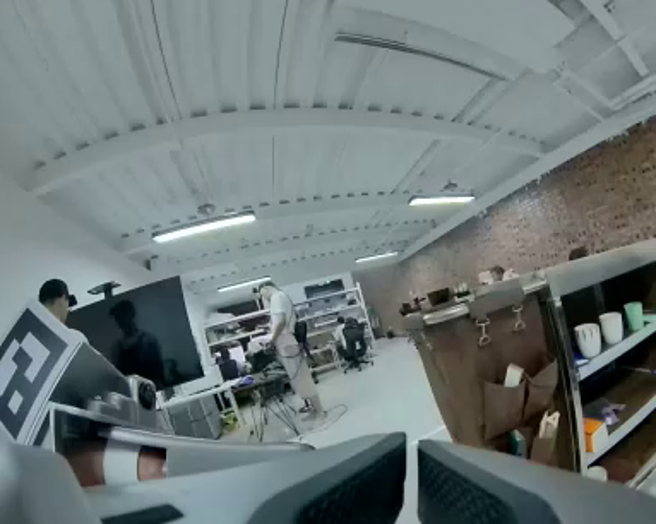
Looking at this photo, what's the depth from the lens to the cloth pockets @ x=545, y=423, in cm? approximately 38.6 cm
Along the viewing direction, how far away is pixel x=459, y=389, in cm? approximately 48.0 cm
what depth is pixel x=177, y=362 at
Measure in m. approximately 1.664 m
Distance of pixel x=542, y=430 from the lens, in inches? approximately 15.0 in
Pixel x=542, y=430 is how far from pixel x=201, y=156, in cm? approximately 303.3 cm
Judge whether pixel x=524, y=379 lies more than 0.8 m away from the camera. nope
